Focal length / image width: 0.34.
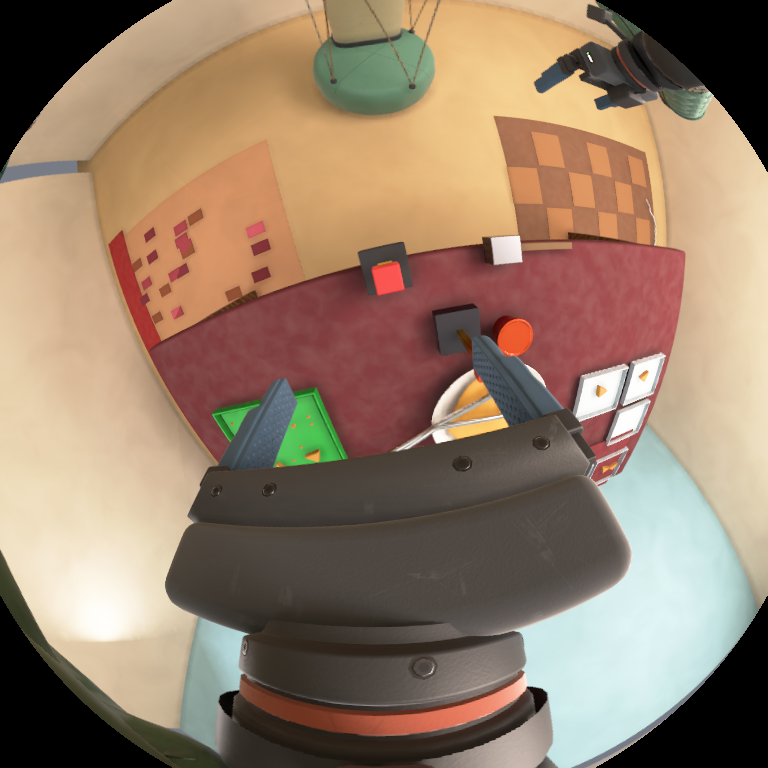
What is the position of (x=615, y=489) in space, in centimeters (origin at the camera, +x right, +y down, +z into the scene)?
(167.4, 76.3, 127.9)

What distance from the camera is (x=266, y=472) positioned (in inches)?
2.70

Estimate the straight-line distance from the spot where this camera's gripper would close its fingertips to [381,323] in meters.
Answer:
0.456

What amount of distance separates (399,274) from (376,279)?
34 mm

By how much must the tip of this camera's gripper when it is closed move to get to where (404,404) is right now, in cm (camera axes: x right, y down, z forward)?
(5.8, 6.2, 55.8)

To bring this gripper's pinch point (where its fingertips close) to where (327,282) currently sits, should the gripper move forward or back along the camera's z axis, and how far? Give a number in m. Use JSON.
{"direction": "forward", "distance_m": 0.383}

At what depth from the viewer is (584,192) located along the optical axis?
0.881m

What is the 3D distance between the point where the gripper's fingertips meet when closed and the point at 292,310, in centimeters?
49.0

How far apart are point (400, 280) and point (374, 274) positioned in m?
0.038

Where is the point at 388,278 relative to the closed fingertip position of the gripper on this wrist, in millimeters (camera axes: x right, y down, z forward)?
(9, -144, 205)

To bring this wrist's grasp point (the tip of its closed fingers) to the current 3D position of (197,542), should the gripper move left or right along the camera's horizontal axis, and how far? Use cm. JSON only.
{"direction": "left", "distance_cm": 4.6}

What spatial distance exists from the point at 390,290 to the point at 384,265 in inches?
1.55

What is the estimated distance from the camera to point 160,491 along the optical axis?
126.2 cm

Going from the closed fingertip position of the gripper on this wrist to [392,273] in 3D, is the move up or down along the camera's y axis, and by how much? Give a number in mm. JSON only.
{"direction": "up", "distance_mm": 150}

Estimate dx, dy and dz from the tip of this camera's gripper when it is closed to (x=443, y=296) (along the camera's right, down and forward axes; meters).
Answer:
(0.136, -0.188, 0.404)

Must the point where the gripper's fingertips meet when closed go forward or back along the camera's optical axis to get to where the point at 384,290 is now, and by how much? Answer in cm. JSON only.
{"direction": "forward", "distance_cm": 21.5}

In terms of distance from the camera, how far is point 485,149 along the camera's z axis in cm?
84.0

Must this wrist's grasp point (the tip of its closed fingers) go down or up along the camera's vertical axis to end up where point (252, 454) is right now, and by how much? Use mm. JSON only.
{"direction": "down", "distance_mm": 38}

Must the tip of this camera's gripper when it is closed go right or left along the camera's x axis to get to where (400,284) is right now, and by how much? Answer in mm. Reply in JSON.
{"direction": "right", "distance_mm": 27}

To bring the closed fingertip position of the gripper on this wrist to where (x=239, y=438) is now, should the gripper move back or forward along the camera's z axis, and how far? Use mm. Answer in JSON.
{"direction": "back", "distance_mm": 45}
